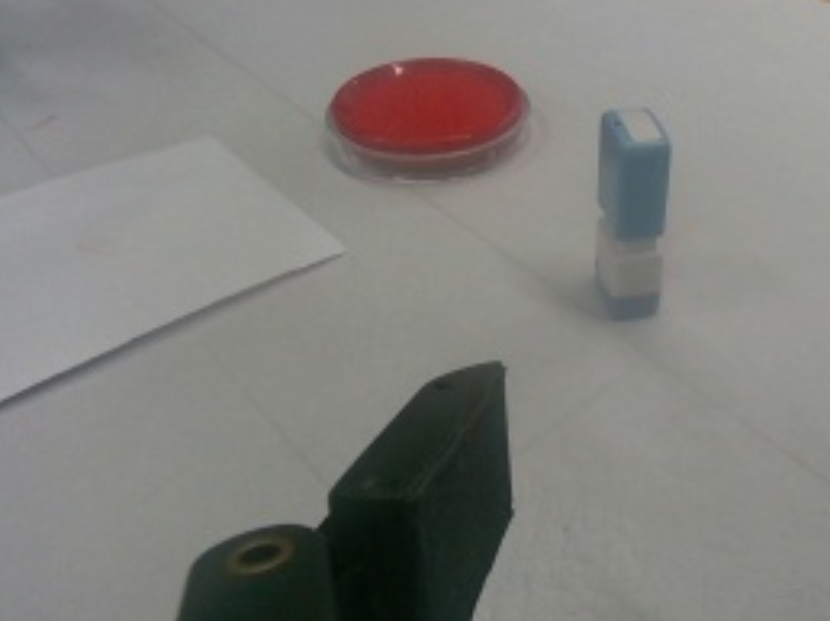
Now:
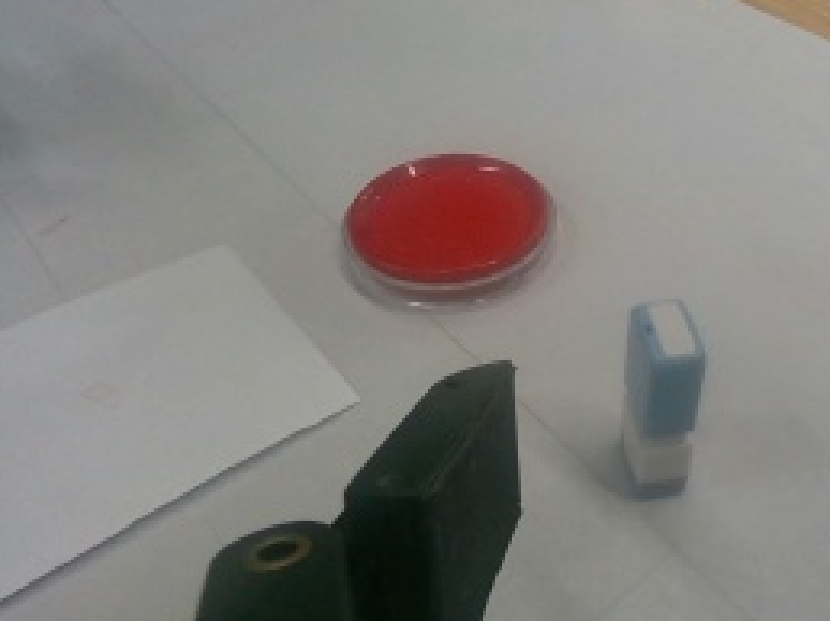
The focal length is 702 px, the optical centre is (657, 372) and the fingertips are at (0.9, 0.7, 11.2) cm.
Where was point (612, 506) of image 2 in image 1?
[590, 326]
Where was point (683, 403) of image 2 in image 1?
[652, 199]
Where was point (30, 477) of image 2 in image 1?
[27, 308]
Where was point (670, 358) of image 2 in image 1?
[637, 145]
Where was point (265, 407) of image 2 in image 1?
[255, 256]
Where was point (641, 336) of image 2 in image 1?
[610, 130]
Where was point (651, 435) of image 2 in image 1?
[622, 239]
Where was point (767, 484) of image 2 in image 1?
[735, 309]
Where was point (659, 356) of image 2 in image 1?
[627, 142]
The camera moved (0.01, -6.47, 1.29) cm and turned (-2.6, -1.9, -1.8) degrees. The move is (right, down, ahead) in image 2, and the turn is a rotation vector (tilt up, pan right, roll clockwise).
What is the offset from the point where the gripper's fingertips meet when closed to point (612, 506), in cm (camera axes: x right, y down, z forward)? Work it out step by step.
Match in image 1: (590, 326)
Lens distortion: small
With the camera's turn undone = (590, 326) rotated by (2.6, 1.9, 1.8) degrees = (615, 292)
Shift in y = 292 - 506 = -214 px
Pixels from centre = 292 - 372 = -80 px
Depth = (focal length × move down - pixels from centre × move ahead) / shift = (702 × (-6.47) - (-80) × 1.29) / (-214) = (-4541.94 - (-103.2)) / (-214) = -4438.74 / (-214) = 20.7 cm
Right of the camera = (x - centre x) × depth / focal length = (612 - 657) × 20.7 / 702 = -1.3 cm
Down from the camera = (y - centre y) × depth / focal length = (506 - 372) × 20.7 / 702 = 4.0 cm
Offset = (right, down, depth) - fingertips = (-1.3, 4.0, 20.7) - (0.9, 0.7, 11.2) = (-2.2, 3.3, 9.5) cm
Between the fingers? no
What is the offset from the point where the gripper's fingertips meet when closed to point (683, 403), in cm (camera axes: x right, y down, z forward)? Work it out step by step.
Match in image 1: (652, 199)
Lens distortion: small
With the camera's turn undone = (652, 199) rotated by (2.6, 1.9, 1.8) degrees = (681, 165)
Shift in y = 165 - 403 = -238 px
Pixels from centre = 165 - 372 = -207 px
Depth = (focal length × move down - pixels from centre × move ahead) / shift = (702 × (-6.47) - (-207) × 1.29) / (-238) = (-4541.94 - (-267.03)) / (-238) = -4274.91 / (-238) = 18.0 cm
Right of the camera = (x - centre x) × depth / focal length = (683 - 657) × 18.0 / 702 = 0.7 cm
Down from the camera = (y - centre y) × depth / focal length = (403 - 372) × 18.0 / 702 = 0.8 cm
Offset = (right, down, depth) - fingertips = (0.7, 0.8, 18.0) - (0.9, 0.7, 11.2) = (-0.2, 0.1, 6.8) cm
Between the fingers? no
